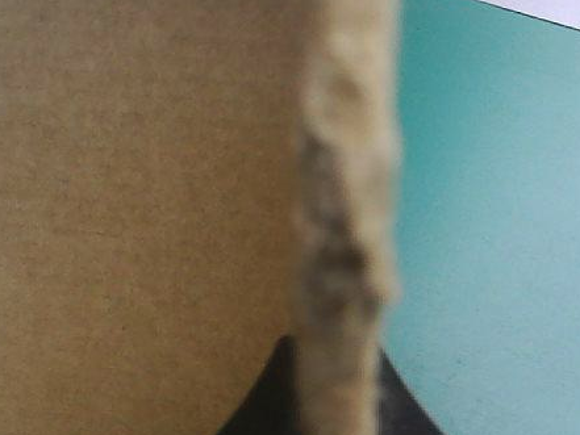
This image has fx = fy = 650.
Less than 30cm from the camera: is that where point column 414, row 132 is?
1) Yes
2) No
2
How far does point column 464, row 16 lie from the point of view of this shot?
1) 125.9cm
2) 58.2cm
2
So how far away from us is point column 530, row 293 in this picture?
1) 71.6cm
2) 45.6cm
2
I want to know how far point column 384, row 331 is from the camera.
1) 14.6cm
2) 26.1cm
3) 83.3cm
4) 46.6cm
4
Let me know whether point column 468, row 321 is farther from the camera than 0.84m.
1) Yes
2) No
2
